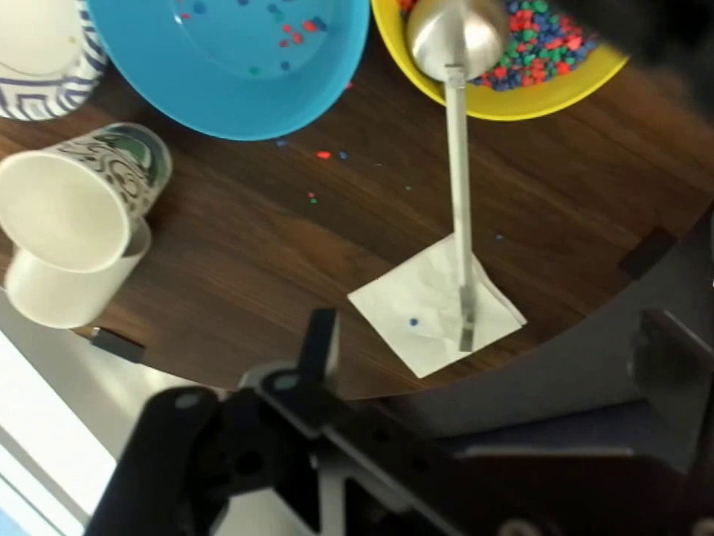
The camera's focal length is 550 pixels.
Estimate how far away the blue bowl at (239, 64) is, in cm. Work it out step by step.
True size ≈ 15.9 cm
Edge pixels: (120, 70), (354, 70)
Apparent size = 354 - 120 = 234 px
Distance from the camera = focal length × true size / apparent size = 550 × 15.9 / 234 = 37.4 cm
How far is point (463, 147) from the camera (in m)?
0.37
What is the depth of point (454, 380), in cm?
56.3
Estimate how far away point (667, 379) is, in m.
0.14
